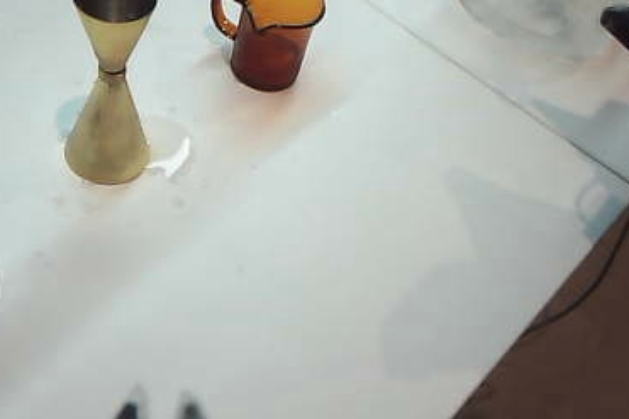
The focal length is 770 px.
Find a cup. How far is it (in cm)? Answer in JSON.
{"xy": [282, 7], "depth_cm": 51.6}
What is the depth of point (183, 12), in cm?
57.4
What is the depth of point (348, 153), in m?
0.508
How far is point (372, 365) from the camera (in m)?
0.408
